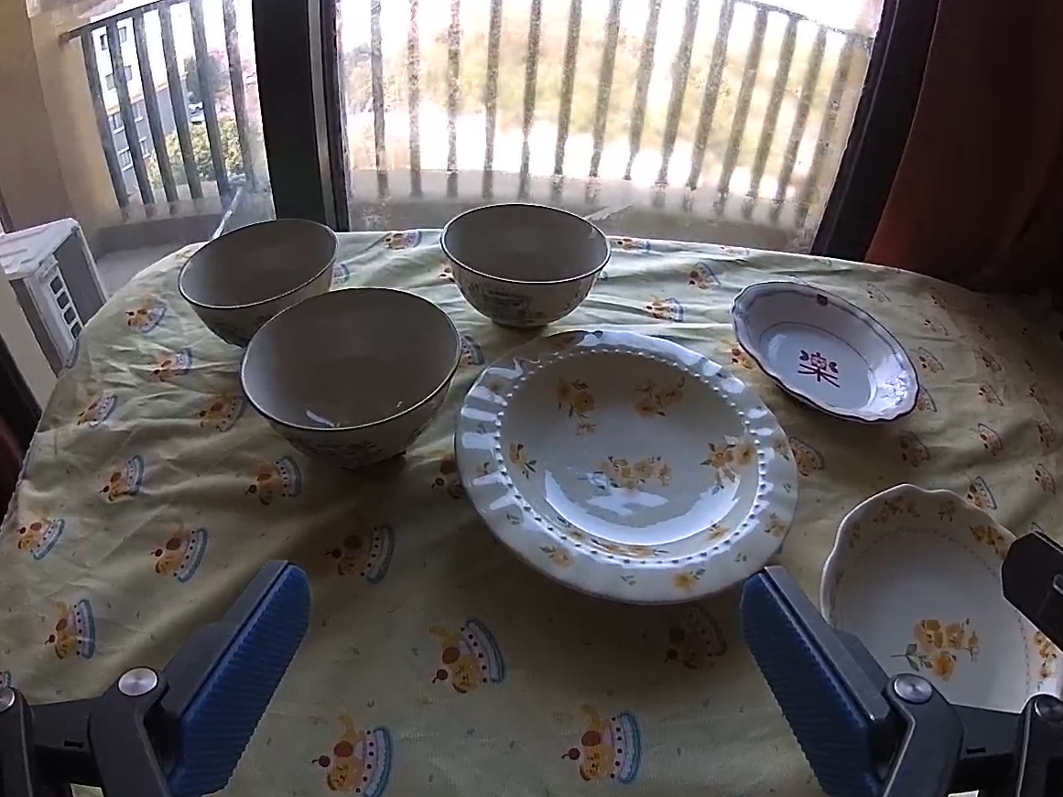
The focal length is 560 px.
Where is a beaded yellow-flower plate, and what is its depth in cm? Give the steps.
Position in the image: (625, 465)
Endpoints: (459, 415), (792, 517)
Size in pixels = sqrt((792 - 459)^2 + (517 - 415)^2) = 348 px
Physical size ≈ 20.1 cm
Depth = focal length * physical size / size in pixels = 560 * 20.1 / 348 = 32.3 cm
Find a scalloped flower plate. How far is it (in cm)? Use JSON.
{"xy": [930, 611], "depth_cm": 27.6}
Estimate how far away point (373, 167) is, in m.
0.688
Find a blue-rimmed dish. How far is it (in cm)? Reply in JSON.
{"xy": [825, 350], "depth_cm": 44.6}
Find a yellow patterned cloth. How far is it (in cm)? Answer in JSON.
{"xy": [427, 730], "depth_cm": 22.9}
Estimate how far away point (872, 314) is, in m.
0.517
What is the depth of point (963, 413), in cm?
41.3
